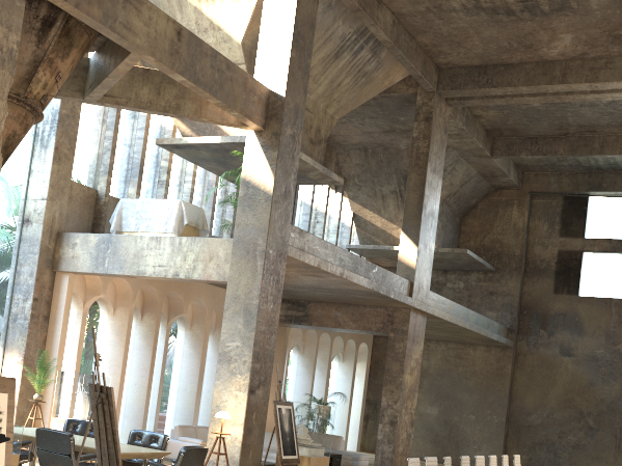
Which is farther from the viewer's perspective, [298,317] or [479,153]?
[479,153]

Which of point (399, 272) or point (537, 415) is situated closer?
point (399, 272)

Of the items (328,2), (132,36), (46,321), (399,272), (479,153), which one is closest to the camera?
(132,36)

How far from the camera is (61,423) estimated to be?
15020 mm

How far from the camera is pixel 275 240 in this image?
1431 cm

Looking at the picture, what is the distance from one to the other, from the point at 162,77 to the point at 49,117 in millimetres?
3407

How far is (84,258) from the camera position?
16.0m

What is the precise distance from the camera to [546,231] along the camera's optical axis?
2928 cm

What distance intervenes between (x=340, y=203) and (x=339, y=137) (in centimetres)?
237

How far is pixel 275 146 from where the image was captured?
14334mm

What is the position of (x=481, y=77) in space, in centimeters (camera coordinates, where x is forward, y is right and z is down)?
(2104, 372, -340)

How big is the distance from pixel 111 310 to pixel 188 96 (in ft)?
18.7

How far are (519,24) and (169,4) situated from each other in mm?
6851

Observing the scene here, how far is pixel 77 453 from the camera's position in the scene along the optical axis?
1234 cm

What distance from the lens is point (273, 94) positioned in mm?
14549

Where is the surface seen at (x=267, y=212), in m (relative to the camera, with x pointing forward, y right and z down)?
(14.16, -0.68, -0.31)

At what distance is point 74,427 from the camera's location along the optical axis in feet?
42.7

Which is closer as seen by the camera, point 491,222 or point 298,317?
point 298,317

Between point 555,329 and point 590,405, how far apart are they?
8.17 feet

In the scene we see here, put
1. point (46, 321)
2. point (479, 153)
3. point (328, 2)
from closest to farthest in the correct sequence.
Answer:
1. point (46, 321)
2. point (328, 2)
3. point (479, 153)

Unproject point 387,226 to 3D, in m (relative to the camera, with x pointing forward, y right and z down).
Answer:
(28.16, 2.30, -0.16)

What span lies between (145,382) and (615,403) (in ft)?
50.0

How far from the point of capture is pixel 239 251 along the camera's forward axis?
14.2 meters
